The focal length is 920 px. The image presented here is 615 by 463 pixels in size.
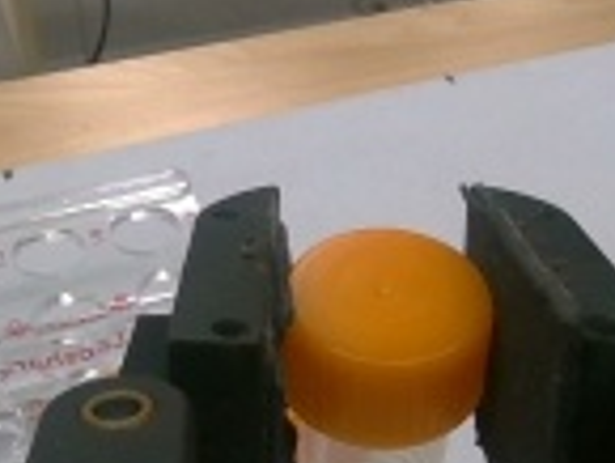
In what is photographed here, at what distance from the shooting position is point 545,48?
487 millimetres

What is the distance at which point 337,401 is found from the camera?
92 mm

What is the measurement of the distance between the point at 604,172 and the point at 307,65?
161mm

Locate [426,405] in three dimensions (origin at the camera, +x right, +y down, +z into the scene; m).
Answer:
(0.012, 0.017, 0.092)

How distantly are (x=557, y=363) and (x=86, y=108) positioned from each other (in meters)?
0.38

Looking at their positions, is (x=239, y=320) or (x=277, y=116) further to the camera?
(x=277, y=116)

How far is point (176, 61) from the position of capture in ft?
1.53

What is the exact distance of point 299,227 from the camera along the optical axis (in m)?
0.34

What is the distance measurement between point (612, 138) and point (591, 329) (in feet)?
1.11

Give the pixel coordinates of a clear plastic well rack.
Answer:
(19, 290)

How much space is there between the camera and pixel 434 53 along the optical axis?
481 millimetres

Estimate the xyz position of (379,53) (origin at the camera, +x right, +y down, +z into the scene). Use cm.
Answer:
(3.7, -9.1, 47.9)

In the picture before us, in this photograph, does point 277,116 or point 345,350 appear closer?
point 345,350

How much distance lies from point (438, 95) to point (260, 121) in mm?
82

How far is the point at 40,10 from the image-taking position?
172.9cm

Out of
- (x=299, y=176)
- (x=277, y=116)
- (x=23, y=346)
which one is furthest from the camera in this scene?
(x=277, y=116)

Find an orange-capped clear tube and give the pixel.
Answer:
[388, 333]

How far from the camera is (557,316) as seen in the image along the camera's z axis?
0.262ft

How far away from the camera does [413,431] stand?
0.09 m
